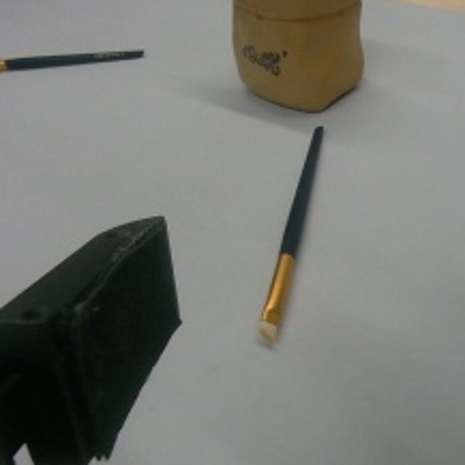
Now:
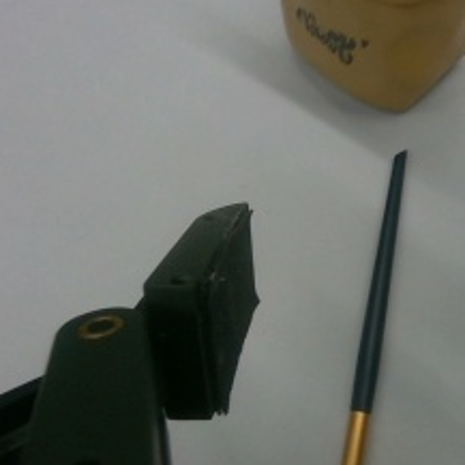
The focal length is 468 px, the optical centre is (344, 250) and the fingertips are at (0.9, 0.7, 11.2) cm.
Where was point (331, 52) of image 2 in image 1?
[266, 70]
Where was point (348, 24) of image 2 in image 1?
[273, 43]
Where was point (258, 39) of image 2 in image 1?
[220, 86]
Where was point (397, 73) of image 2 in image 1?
[309, 74]
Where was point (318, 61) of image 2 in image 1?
[259, 82]
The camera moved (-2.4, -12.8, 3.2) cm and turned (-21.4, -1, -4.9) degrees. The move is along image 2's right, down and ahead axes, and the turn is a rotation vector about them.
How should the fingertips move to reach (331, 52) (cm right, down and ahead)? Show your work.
In image 1: (266, 70)
Lens distortion: small
With the camera's turn undone = (266, 70) rotated by (21.4, 1, 4.9) degrees = (283, -185)
Disparity in y = -185 - 52 = -237 px
Pixels from centre = -185 - 250 = -435 px
Depth = (focal length * move down - pixels from centre * move ahead) / disparity = (468 * (-12.8) - (-435) * 3.2) / (-237) = (-5990.4 - (-1392)) / (-237) = -4598.4 / (-237) = 19.4 cm
Right of the camera = (x - centre x) * depth / focal length = (331 - 344) * 19.4 / 468 = -0.5 cm
Down from the camera = (y - centre y) * depth / focal length = (52 - 250) * 19.4 / 468 = -8.2 cm
From the fingertips = (right, down, depth) - fingertips = (-0.5, -8.2, 19.4) - (0.9, 0.7, 11.2) = (-1.4, -8.9, 8.2) cm
Between the fingers? no
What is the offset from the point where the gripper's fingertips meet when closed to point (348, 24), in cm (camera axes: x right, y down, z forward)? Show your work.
In image 1: (273, 43)
Lens distortion: small
With the camera's turn undone = (273, 43) rotated by (21.4, 1, 4.9) degrees = (294, -229)
Disparity in y = -229 - 24 = -253 px
Pixels from centre = -229 - 250 = -479 px
Depth = (focal length * move down - pixels from centre * move ahead) / disparity = (468 * (-12.8) - (-479) * 3.2) / (-253) = (-5990.4 - (-1532.8)) / (-253) = -4457.6 / (-253) = 17.6 cm
Right of the camera = (x - centre x) * depth / focal length = (348 - 344) * 17.6 / 468 = 0.2 cm
Down from the camera = (y - centre y) * depth / focal length = (24 - 250) * 17.6 / 468 = -8.5 cm
From the fingertips = (right, down, depth) - fingertips = (0.2, -8.5, 17.6) - (0.9, 0.7, 11.2) = (-0.7, -9.2, 6.4) cm
Between the fingers? no
